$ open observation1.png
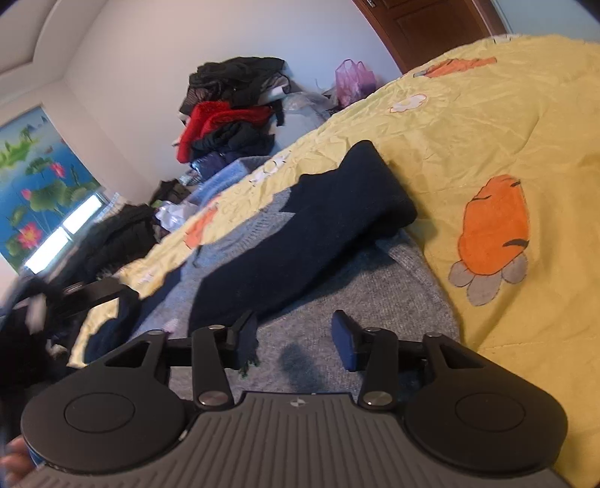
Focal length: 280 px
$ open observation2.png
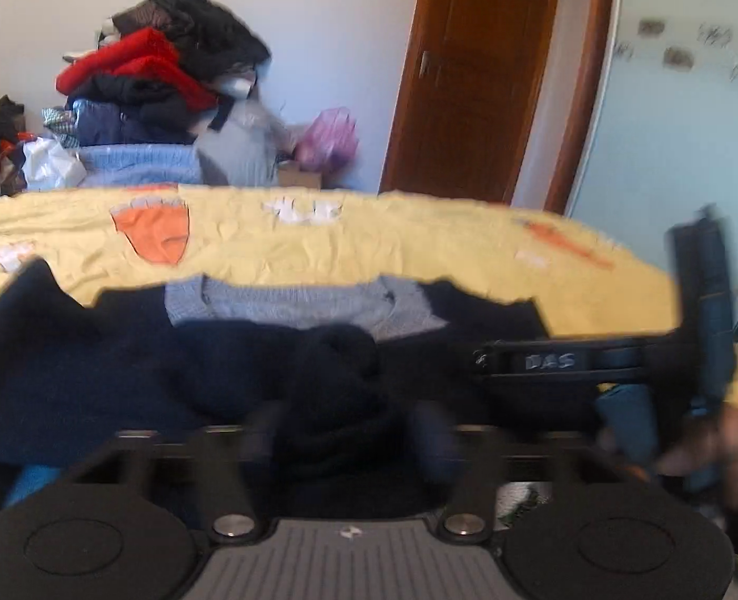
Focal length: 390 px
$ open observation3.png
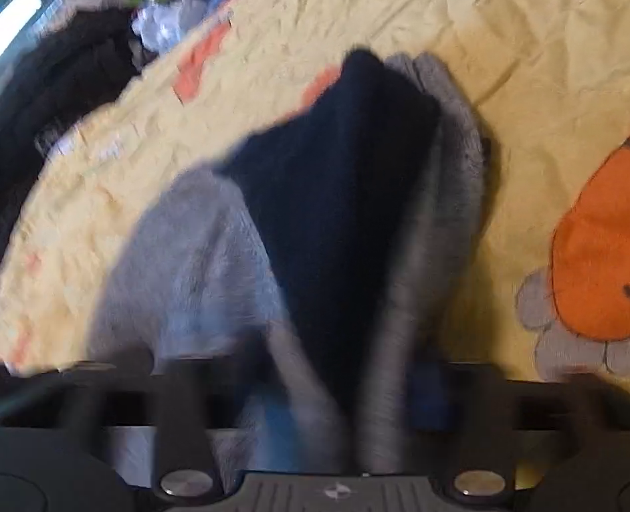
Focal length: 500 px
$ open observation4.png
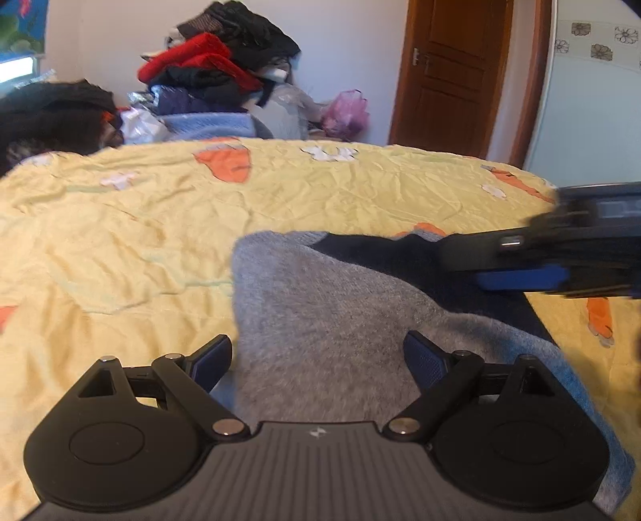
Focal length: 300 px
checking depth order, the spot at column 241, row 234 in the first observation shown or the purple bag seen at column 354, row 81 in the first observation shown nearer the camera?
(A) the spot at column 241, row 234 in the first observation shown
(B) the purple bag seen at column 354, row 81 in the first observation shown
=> A
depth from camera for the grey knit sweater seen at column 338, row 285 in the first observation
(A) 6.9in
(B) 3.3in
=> A
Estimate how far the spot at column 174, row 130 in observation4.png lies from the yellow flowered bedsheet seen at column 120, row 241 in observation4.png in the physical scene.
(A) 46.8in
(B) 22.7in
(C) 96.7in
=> B
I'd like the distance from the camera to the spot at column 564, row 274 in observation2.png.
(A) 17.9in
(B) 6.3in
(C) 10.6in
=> A
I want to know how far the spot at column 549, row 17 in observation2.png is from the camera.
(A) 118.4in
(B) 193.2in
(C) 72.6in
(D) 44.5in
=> C
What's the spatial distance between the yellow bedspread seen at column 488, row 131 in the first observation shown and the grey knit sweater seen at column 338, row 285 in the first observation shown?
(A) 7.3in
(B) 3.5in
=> A
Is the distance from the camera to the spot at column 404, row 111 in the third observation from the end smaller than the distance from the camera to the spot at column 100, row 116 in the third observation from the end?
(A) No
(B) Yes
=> A
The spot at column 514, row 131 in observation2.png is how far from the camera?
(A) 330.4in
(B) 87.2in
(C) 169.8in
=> B
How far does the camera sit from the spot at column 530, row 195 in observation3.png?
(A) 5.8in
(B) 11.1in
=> A
